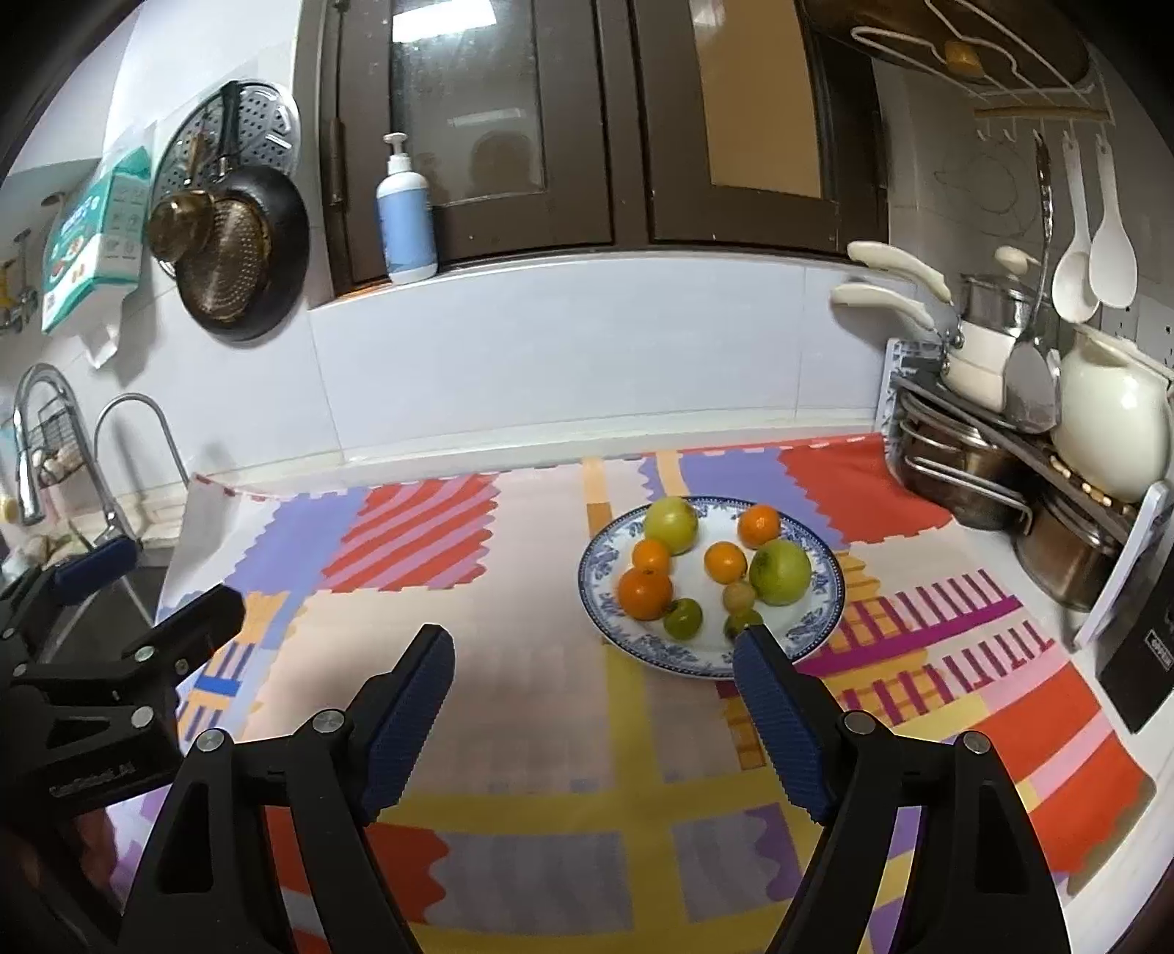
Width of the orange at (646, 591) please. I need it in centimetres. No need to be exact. 4 cm
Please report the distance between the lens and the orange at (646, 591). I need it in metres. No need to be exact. 0.31 m
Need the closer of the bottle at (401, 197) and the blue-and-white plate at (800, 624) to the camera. the blue-and-white plate
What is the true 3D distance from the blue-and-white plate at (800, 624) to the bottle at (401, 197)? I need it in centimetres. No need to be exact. 55 cm
